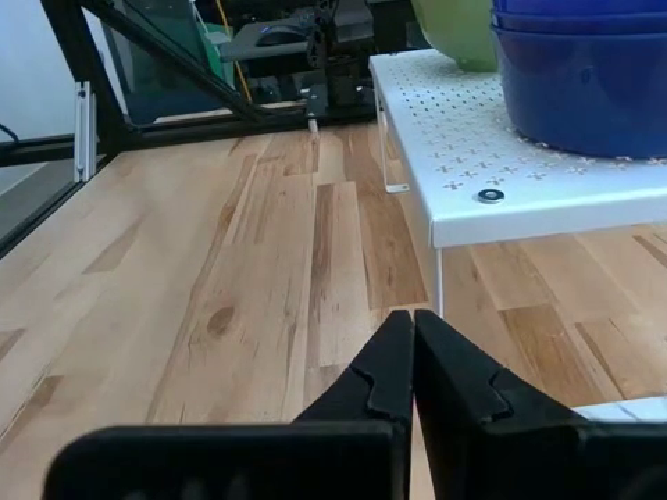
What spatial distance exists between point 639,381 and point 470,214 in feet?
0.582

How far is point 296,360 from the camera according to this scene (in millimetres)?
294

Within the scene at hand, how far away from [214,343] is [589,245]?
30.1 centimetres

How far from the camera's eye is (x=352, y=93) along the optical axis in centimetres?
69.3

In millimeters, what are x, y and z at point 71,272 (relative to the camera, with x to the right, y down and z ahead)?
(-240, 21, 435)

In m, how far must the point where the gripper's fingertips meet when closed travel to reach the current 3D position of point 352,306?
0.224

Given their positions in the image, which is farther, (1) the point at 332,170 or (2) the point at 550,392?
(1) the point at 332,170

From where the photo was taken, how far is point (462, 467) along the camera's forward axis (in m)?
0.064

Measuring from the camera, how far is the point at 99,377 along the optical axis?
1.018 feet

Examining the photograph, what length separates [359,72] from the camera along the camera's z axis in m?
0.686

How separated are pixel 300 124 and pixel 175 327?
45.9 cm

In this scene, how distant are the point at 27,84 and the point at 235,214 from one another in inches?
84.93

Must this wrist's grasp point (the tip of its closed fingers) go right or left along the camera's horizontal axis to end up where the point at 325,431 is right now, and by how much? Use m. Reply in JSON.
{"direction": "left", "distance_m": 0.021}

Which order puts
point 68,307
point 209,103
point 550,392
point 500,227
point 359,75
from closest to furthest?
point 500,227 → point 550,392 → point 68,307 → point 359,75 → point 209,103

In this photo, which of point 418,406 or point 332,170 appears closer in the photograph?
point 418,406

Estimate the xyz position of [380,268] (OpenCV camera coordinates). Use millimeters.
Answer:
(39, 15, 366)

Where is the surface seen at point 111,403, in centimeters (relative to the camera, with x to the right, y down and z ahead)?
(-13.6, 9.5, 28.9)

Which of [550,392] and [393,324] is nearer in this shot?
[393,324]

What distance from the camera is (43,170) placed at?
70.8 centimetres

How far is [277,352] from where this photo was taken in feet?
0.997

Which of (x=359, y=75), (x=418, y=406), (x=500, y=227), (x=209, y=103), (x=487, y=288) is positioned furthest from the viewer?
(x=209, y=103)

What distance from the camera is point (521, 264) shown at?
34.0cm

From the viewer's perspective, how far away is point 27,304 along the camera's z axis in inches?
15.76

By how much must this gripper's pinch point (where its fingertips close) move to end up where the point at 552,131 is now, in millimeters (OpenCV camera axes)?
(67, -66, 63)

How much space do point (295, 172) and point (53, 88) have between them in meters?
2.123

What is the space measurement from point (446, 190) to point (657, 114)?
3.01 inches

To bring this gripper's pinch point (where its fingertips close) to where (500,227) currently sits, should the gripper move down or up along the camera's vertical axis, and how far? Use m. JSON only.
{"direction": "up", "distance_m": 0.027}
